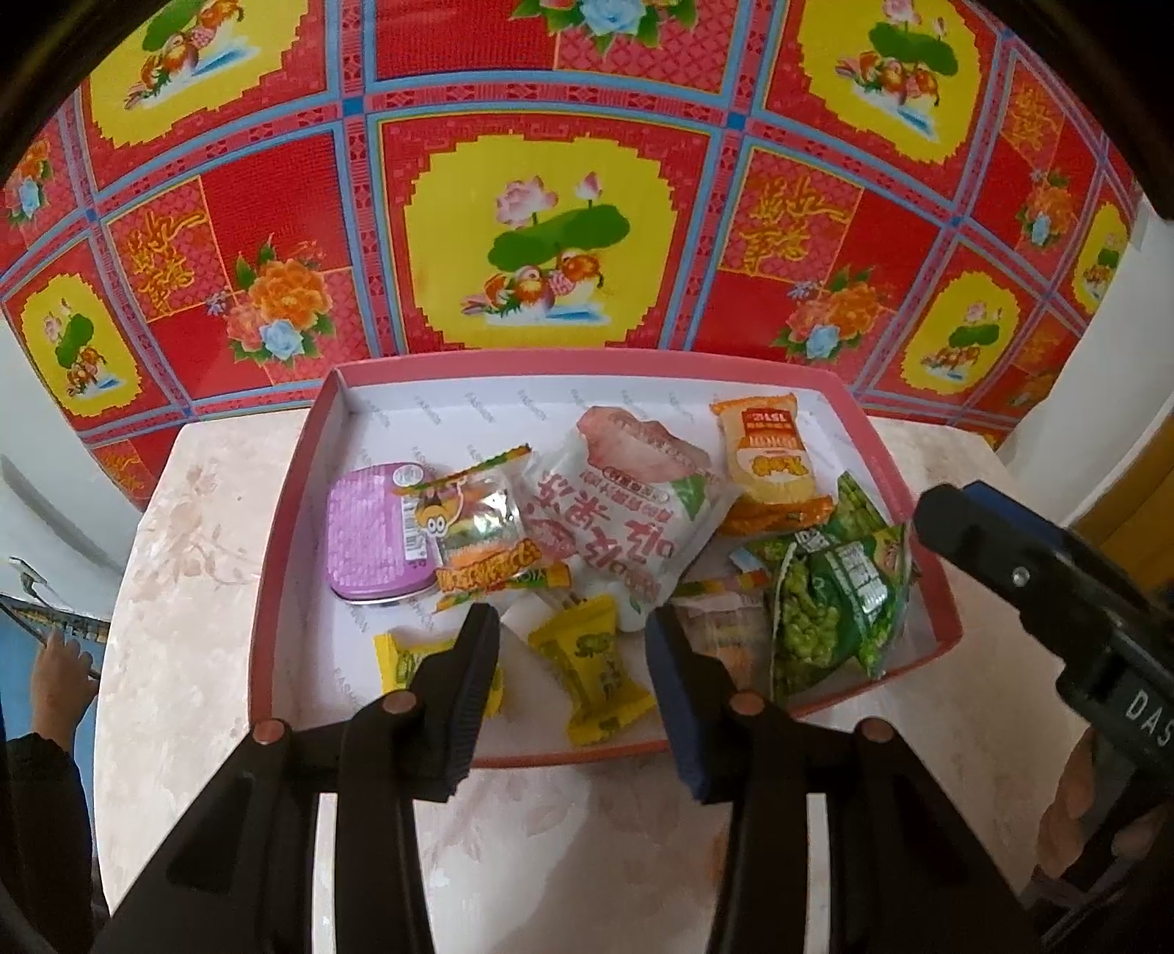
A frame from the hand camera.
Which way must the red-rimmed white box near column 294, row 513 move to reach the orange packet near column 771, row 461, left or right? -> Right.
Seen from the wrist camera, is moving the orange packet near column 771, row 461 toward the purple tub near column 367, row 536 a move to the right or to the left? -> Left.
To end up at the large white-pink packet near column 624, row 505, should the purple tub near column 367, row 536 be nudged left or right? -> Right.
Would the large white-pink packet near column 624, row 505 turn out too wide for fingers spreading to 8cm? -> Nope.
